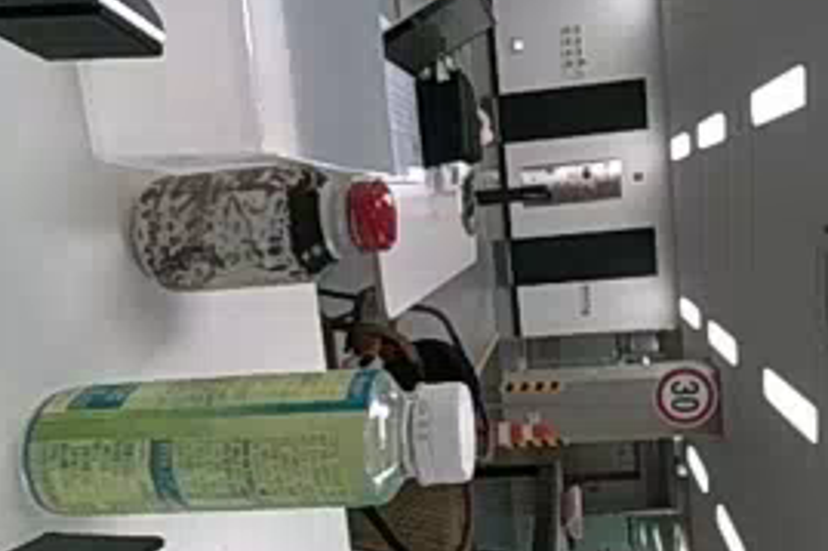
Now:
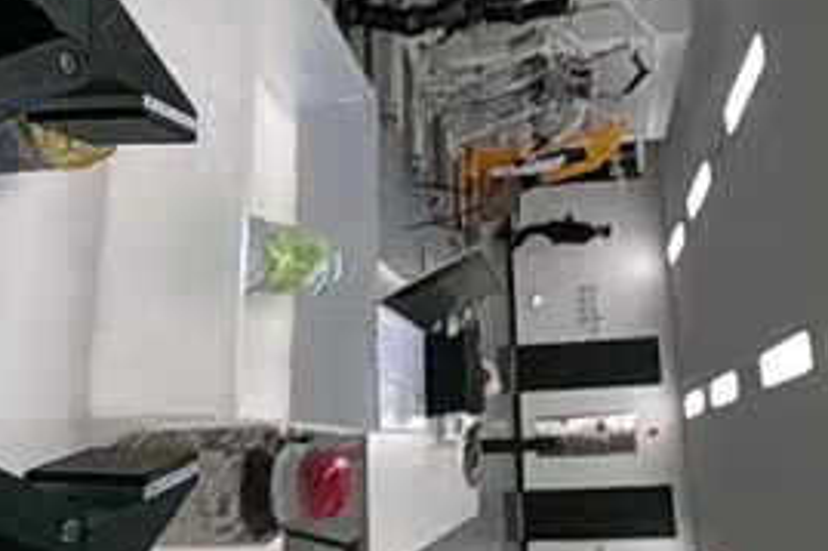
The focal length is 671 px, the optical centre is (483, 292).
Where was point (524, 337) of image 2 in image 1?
[506, 85]
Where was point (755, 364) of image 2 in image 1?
[745, 103]
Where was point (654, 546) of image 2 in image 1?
[635, 284]
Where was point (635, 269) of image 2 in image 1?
[623, 5]
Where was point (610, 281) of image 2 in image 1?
[596, 20]
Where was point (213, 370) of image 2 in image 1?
[238, 102]
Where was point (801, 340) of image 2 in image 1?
[796, 74]
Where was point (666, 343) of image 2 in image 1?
[654, 85]
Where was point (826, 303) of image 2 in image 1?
[827, 30]
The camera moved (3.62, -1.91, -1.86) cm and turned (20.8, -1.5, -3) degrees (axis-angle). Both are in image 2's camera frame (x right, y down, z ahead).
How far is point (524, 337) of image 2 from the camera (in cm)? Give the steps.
Same point in image 1: (506, 85)
Lens distortion: small
Corrected for the turn = (506, 85) rotated by (-20.8, 1.5, 3) degrees = (527, 337)
Disparity in x = 527 - 524 = 3 px, too small to triangulate
Depth ~ 705.0 cm
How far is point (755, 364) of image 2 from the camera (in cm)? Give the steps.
Same point in image 1: (745, 103)
Lens distortion: small
Corrected for the turn = (745, 103) rotated by (-20.8, 1.5, 3) degrees = (760, 365)
Disparity in x = 760 - 755 = 5 px, too small to triangulate
Depth ~ 521.8 cm
